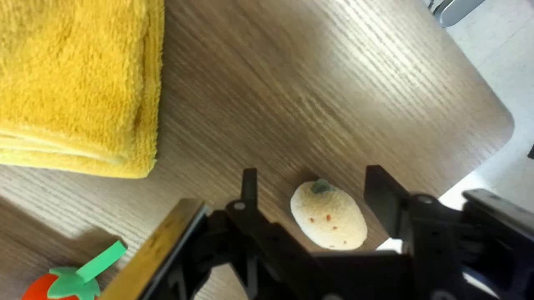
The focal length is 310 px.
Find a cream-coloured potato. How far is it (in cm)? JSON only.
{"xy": [325, 209], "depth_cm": 19.8}
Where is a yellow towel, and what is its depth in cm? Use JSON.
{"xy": [80, 45], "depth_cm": 16.5}
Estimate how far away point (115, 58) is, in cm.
16.5
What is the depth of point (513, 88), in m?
0.940
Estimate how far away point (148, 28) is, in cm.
16.9
